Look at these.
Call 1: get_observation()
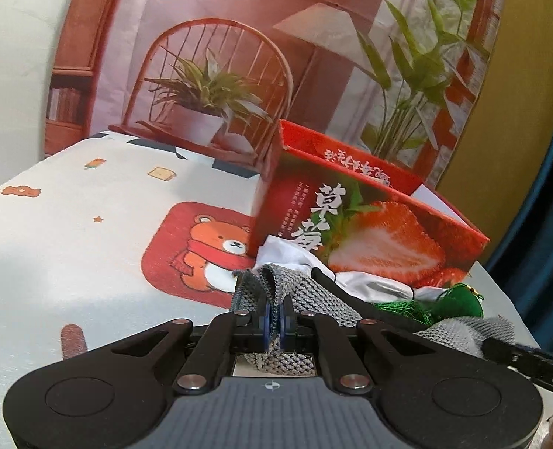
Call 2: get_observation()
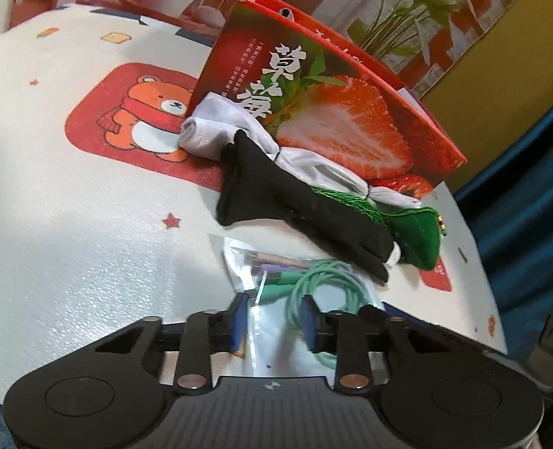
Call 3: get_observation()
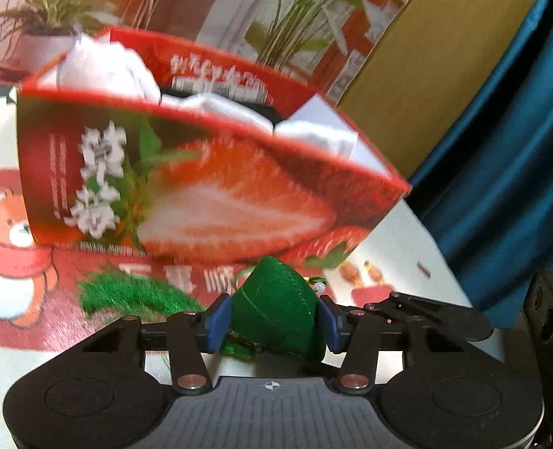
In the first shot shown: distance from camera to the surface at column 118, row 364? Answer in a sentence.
The surface at column 118, row 364 sits about 57 mm away.
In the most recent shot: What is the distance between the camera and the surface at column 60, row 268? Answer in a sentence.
It's 137 mm away.
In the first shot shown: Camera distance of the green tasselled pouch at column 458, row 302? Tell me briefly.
Depth: 276 mm.
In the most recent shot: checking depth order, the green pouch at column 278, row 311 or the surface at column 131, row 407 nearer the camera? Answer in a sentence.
Pretty sure it's the surface at column 131, row 407.
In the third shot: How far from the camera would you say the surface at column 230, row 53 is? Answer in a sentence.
The depth is 496 mm.
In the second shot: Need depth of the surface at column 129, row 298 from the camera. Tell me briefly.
Looks like 134 mm.
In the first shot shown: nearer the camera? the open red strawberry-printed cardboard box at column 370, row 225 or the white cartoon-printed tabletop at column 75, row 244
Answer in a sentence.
The closer one is the white cartoon-printed tabletop.
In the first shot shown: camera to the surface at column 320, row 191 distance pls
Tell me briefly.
269 mm.
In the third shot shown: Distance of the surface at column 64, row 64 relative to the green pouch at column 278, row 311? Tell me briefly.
About 207 mm.
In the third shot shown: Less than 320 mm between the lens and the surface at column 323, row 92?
No.
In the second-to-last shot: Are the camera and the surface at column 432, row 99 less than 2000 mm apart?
Yes.
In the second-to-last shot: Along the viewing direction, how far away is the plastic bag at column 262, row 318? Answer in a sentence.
I'd say 170 mm.
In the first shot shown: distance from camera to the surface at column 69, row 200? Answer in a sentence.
I'd say 267 mm.
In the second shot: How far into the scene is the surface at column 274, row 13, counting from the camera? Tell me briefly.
Close to 172 mm.
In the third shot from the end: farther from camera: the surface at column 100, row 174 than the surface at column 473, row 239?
Yes.
